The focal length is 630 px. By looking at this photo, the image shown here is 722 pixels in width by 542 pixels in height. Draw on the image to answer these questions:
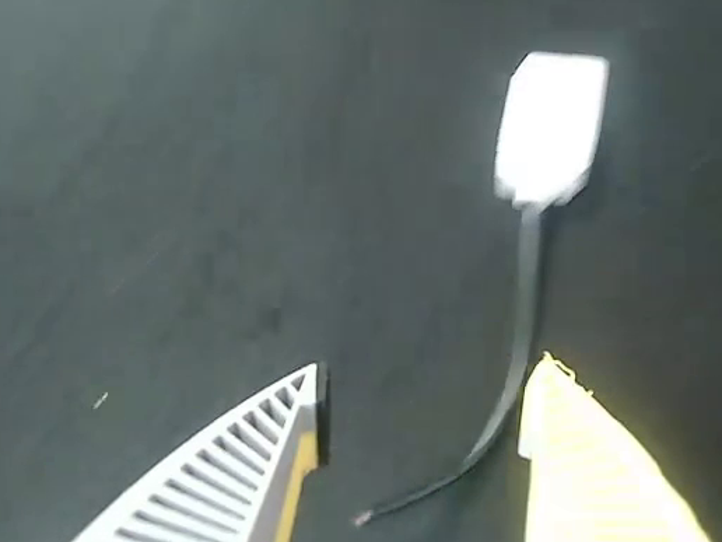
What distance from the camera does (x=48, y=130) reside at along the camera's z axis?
26.0 centimetres

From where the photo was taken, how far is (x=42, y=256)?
23.7 cm

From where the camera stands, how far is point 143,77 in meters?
0.264

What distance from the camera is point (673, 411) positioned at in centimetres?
18.4

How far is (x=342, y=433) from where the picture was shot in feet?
0.641

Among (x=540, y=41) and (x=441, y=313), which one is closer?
(x=441, y=313)

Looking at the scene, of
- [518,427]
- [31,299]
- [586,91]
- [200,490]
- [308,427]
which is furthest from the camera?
[31,299]

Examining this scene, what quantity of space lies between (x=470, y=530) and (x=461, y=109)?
14.3 centimetres

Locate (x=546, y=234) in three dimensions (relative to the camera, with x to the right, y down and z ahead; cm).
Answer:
(6.1, -1.2, 21.1)

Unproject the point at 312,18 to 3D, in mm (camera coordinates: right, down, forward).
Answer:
(-20, -104, 263)

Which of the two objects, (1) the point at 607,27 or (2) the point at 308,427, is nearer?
(2) the point at 308,427

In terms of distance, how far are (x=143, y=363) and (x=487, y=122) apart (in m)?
0.147

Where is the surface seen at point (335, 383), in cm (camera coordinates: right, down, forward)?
(-0.8, 3.5, 20.2)

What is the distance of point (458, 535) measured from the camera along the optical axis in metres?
0.180

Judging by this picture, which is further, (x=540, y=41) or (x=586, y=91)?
(x=540, y=41)

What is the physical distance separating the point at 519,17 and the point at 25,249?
0.683ft

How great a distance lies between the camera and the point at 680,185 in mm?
211

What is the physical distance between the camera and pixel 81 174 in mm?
249

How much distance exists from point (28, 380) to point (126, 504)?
6.11 inches

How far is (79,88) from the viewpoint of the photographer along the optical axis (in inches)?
10.49

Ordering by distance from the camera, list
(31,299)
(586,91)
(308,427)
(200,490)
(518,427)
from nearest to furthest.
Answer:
(200,490)
(308,427)
(518,427)
(586,91)
(31,299)

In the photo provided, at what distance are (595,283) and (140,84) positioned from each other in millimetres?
193

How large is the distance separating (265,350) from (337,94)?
0.341ft
